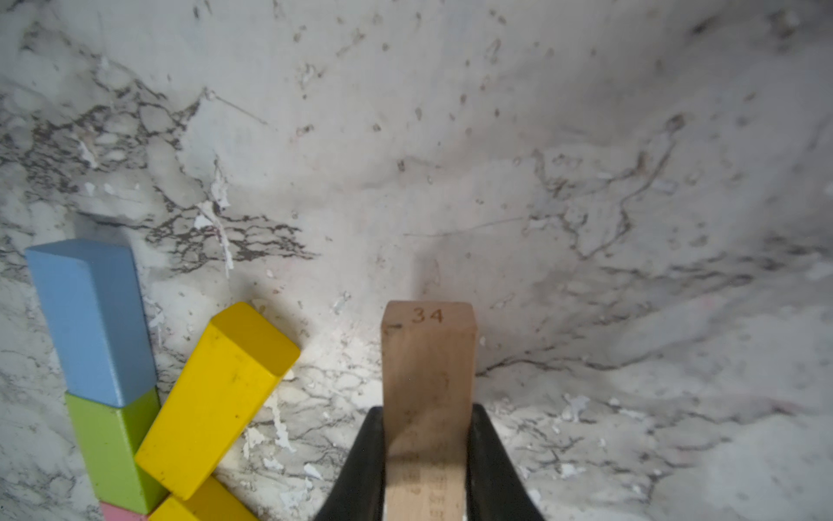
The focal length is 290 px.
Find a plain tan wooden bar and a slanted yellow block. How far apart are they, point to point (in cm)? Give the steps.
Plain tan wooden bar: at (429, 331), depth ≈ 7.2 cm
Slanted yellow block: at (244, 355), depth ≈ 9.8 cm
Offset in the image plane ≈ 6.3 cm
Depth offset = 9.8 - 7.2 = 2.6 cm
Distance = √(offset in the image plane² + depth offset²) = √(6.3² + 2.6²) = 6.8 cm
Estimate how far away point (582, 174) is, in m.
0.078
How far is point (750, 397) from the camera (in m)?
0.085
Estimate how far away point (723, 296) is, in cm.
7.9
